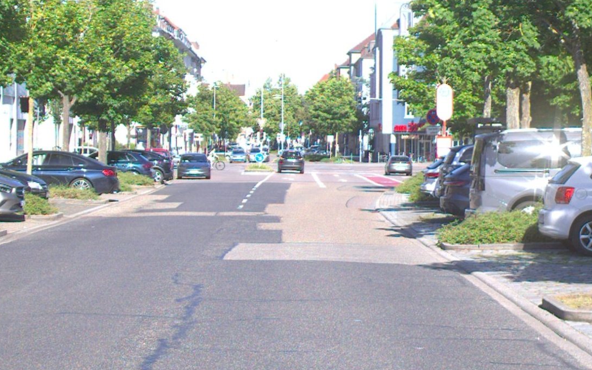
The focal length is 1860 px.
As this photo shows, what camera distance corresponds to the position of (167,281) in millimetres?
20812

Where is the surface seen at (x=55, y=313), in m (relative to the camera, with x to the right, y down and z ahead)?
(-2.18, 1.15, 16.95)

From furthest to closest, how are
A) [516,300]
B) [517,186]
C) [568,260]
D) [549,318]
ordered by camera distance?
[517,186], [568,260], [516,300], [549,318]

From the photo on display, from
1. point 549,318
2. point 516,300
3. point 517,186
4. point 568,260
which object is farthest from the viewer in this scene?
point 517,186

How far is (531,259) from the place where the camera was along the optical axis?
2643cm

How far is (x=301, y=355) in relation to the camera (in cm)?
1366

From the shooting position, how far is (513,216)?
97.0 feet

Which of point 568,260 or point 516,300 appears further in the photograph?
point 568,260

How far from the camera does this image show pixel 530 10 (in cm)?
3027

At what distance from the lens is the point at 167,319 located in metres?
16.3

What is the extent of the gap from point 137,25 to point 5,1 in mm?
23973

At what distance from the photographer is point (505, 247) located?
92.7ft

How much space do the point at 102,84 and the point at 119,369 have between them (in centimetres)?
5130

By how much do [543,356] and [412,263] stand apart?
11.7 metres

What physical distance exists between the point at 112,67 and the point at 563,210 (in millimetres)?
37550

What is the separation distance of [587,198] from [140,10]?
1505 inches

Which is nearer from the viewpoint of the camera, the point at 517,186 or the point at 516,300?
the point at 516,300

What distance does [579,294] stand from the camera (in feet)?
64.5

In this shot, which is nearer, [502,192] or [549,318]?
[549,318]

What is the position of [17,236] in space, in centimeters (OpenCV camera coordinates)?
(-470, 86, 3158)

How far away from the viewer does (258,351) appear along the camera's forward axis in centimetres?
1378

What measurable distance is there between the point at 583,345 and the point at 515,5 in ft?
54.5

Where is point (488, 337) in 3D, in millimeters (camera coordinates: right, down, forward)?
(1604, 1263, 15552)
